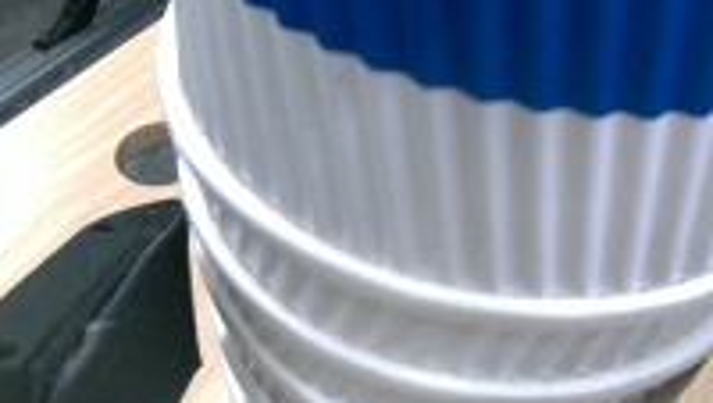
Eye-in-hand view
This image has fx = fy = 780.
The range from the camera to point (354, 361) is 70 millimetres.
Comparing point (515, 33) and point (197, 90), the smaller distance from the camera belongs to point (515, 33).
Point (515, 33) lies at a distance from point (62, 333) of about 49 millimetres.
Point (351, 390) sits 76 millimetres from the camera.
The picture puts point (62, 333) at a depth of 72 millimetres.
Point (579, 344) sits 66 millimetres from the camera.
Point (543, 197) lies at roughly 54 millimetres from the camera.
